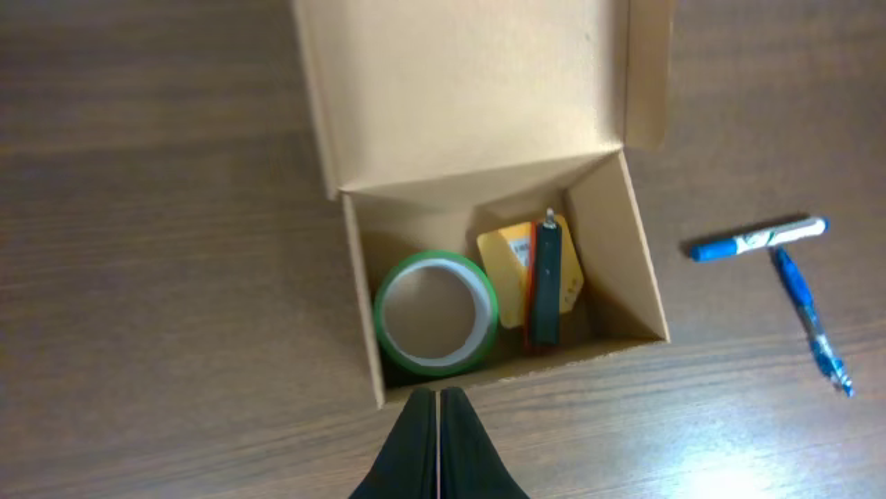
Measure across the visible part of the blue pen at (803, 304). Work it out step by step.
Actual size ≈ 14.2 cm
Edges: (777, 248), (843, 391)
Apparent size = sqrt((843 - 777)^2 + (391 - 248)^2) = 157 px
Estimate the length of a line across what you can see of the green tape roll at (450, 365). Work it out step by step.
Actual size ≈ 9.0 cm
Edges: (436, 251), (436, 376)
Apparent size = 376 - 251 = 125 px
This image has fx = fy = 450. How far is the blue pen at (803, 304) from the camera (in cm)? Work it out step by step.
Distance = focal length * actual size / apparent size = 450 * 14.2 / 157 = 40.7 cm
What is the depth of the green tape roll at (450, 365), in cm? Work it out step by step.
Distance = focal length * actual size / apparent size = 450 * 9.0 / 125 = 32.4 cm
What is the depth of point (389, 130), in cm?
27.0
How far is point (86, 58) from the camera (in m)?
0.375
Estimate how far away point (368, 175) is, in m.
0.277
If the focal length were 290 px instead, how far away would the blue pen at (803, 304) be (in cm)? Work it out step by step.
Distance = focal length * actual size / apparent size = 290 * 14.2 / 157 = 26.2 cm
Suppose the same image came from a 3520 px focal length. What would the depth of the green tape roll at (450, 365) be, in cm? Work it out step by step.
Distance = focal length * actual size / apparent size = 3520 * 9.0 / 125 = 253.4 cm
